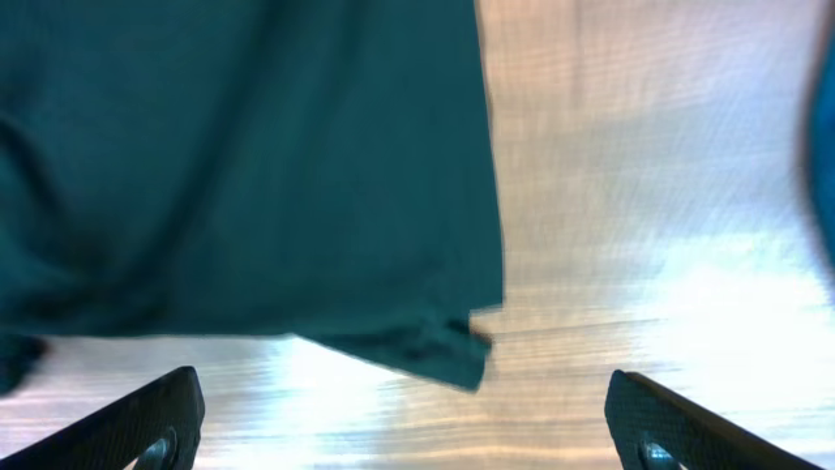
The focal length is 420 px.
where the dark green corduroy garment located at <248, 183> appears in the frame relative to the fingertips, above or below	above
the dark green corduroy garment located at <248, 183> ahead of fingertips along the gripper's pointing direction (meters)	0.18
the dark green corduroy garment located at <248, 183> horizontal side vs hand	left
